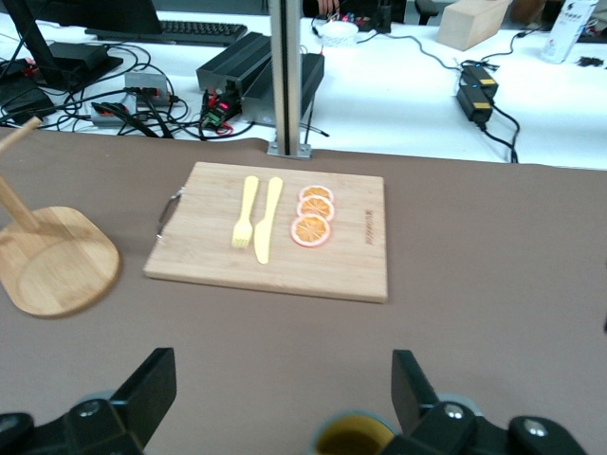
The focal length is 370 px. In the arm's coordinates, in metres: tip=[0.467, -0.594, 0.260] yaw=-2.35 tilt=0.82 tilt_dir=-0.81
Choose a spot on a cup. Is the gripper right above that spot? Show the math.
Cup: pixel (353, 431)
Where the gripper would land: below the picture
Offset right in the picture ~ 0.052 m
Offset up in the picture ~ 0.015 m
Picture right, in the arm's axes = (cos(yaw), sin(yaw)) = (cos(-2.35), sin(-2.35)) = (-0.703, -0.711)
Picture up, in the arm's axes = (-sin(yaw), cos(yaw)) = (0.711, -0.703)
Move = offset right * picture right + offset up * picture up = 0.052 * (-0.703, -0.711) + 0.015 * (0.711, -0.703) = (-0.026, -0.048) m
New position = tip + move = (0.467, -0.594) + (-0.026, -0.048) = (0.441, -0.642) m
Length of the move = sqrt((-0.026)**2 + (-0.048)**2) = 0.055 m
Lined up (within 0.02 m)? 0.055 >= 0.02, so no
